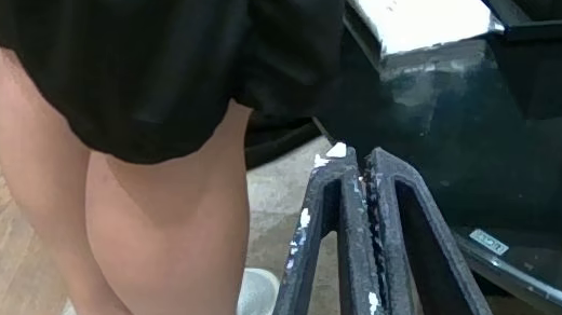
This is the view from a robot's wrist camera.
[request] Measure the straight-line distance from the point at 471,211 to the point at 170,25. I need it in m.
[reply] 0.235 m
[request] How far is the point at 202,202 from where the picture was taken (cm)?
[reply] 56.5 cm
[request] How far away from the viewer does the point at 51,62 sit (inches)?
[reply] 17.2 in
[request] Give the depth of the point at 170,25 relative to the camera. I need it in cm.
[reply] 39.8 cm
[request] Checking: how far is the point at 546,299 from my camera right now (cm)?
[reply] 41.9 cm
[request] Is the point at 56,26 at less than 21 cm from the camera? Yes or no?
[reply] No
